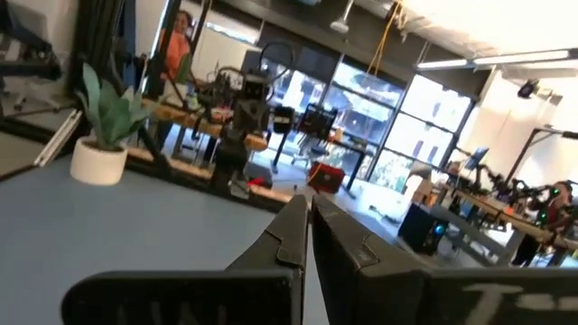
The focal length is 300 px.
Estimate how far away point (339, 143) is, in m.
4.55
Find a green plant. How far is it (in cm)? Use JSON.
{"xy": [117, 114], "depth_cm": 58.4}
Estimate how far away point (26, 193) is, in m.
0.50
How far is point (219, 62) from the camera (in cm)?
413.0
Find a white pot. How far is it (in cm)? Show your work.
Pixel: (97, 166)
Edge pixels: (92, 184), (101, 150)
Apparent size = sqrt((101 - 92)^2 + (184 - 150)^2) = 35 px
True size: about 7.5 cm
Depth = focal length * true size / apparent size = 300 * 7.5 / 35 = 64.3 cm
